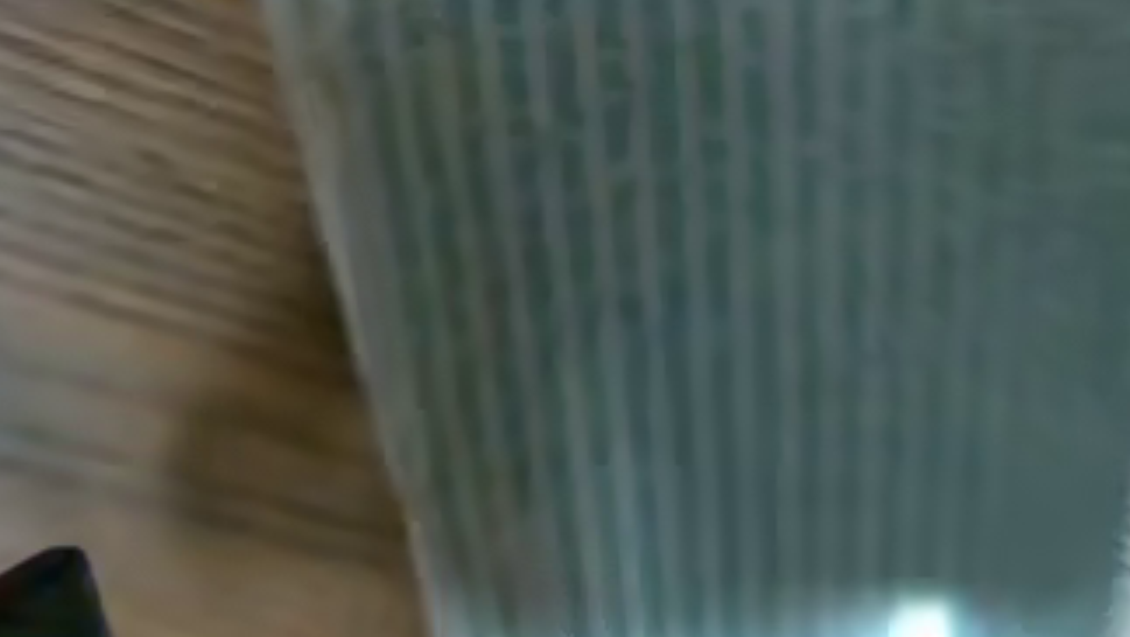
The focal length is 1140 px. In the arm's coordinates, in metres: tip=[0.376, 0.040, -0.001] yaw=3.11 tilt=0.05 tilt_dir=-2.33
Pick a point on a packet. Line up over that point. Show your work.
Packet: at (771, 166)
Going straight down, the gripper lands at: (656, 542)
Offset right in the picture ≈ 0.009 m
Offset up in the picture ≈ 0.037 m
Picture right, in the arm's axes = (cos(yaw), sin(yaw)) = (cos(3.11), sin(3.11)) = (-1.000, 0.032)
Picture up, in the arm's axes = (-sin(yaw), cos(yaw)) = (-0.032, -1.000)
Move = offset right × picture right + offset up × picture up = 0.009 × (-1.000, 0.032) + 0.037 × (-0.032, -1.000) = (-0.010, -0.037) m
Goal = tip + move = (0.376, 0.040) + (-0.010, -0.037) = (0.366, 0.003) m
Distance to move = √((-0.010)² + (-0.037)²) = 0.038 m
Lined up before the move (within 0.02 m)? 0.038 ≥ 0.02, so no
